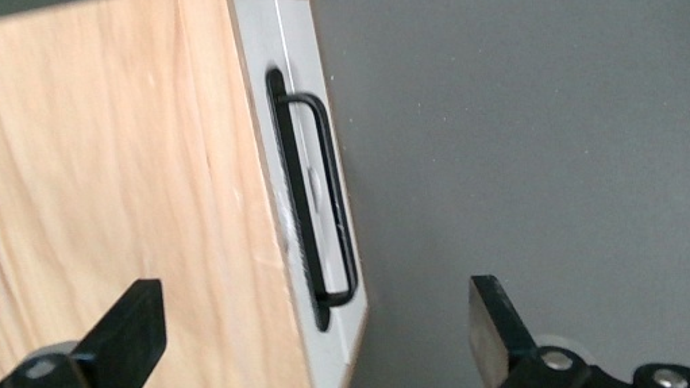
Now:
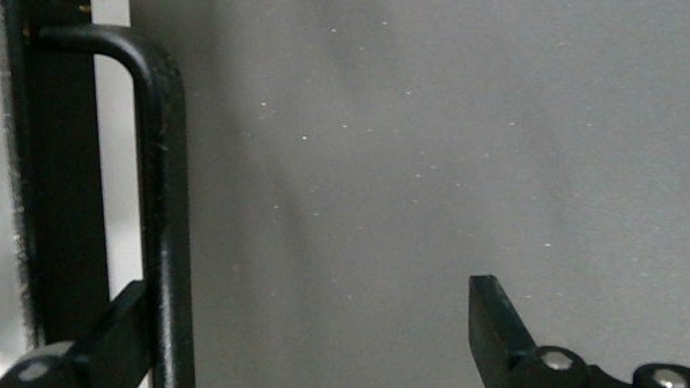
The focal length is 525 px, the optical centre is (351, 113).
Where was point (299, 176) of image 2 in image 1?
[444, 141]
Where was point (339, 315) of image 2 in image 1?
[477, 215]
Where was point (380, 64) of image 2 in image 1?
[481, 72]
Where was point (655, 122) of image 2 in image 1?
[633, 78]
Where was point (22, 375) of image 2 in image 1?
on the gripper
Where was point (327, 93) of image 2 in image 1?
[454, 93]
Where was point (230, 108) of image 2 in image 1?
[399, 110]
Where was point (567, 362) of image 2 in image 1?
on the gripper
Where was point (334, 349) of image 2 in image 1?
[477, 236]
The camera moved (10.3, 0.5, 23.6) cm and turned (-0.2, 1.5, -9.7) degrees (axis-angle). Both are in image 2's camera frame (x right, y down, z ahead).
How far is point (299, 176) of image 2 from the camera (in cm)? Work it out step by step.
Match in image 1: (444, 141)
Lens distortion: small
Corrected for the turn = (444, 141) rotated by (0.2, -1.5, 9.7) degrees = (424, 153)
Parallax in x = 424 − 299 = 125 px
Pixels from centre = 424 − 351 = 73 px
Depth = (focal length × move right − pixels from centre × move ahead) / parallax = (525 × 10.3 − 73 × 23.6) / 125 = (5407.5 − 1722.8) / 125 = 3684.7 / 125 = 29.5 cm
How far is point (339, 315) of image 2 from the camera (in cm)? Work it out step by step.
Match in image 1: (477, 215)
Lens distortion: small
Corrected for the turn = (477, 215) rotated by (0.2, -1.5, 9.7) degrees = (444, 231)
Parallax in x = 444 − 339 = 105 px
Pixels from centre = 444 − 351 = 93 px
Depth = (focal length × move right − pixels from centre × move ahead) / parallax = (525 × 10.3 − 93 × 23.6) / 105 = (5407.5 − 2194.8) / 105 = 3212.7 / 105 = 30.6 cm
